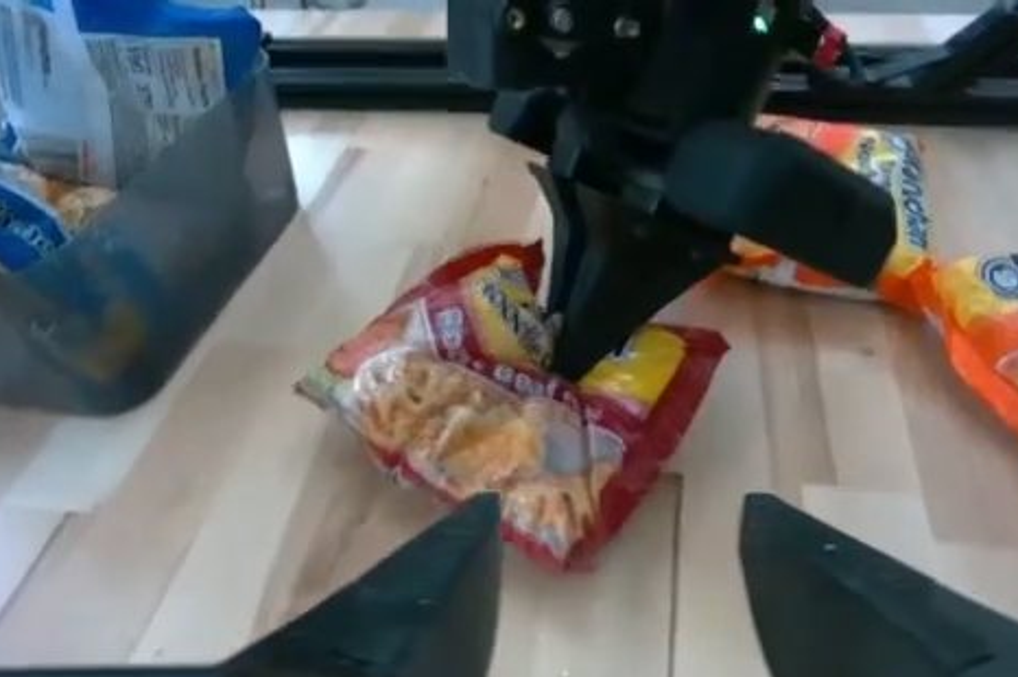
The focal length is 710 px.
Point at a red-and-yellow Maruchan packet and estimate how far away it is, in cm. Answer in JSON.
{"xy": [472, 424], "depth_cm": 24.8}
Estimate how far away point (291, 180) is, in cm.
38.9
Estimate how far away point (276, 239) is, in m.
0.381
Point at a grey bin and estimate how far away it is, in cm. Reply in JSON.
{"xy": [88, 324], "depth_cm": 27.5}
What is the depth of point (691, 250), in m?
0.242
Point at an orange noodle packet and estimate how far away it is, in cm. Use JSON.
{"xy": [874, 151], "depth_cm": 35.7}
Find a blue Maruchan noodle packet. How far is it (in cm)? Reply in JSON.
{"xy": [112, 68], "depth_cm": 30.0}
